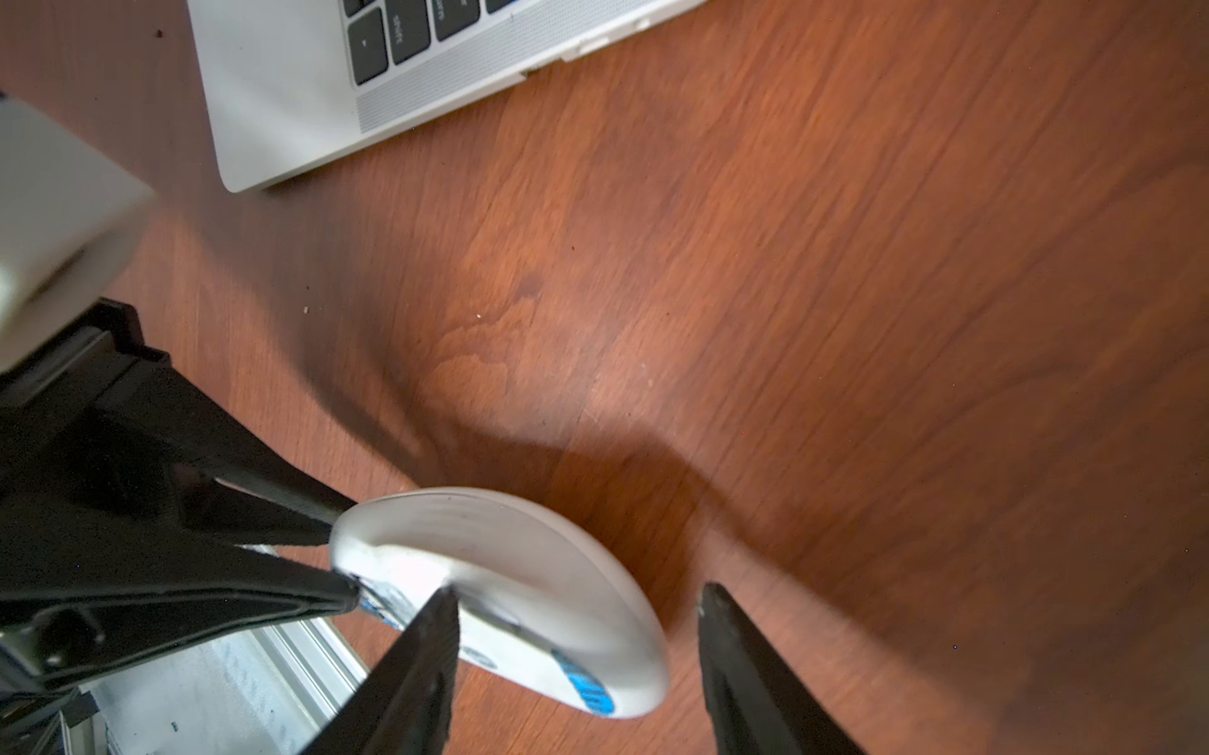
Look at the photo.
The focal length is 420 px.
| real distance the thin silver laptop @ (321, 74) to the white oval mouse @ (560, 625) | 183 mm |
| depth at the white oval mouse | 101 mm |
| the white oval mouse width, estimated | 47 mm |
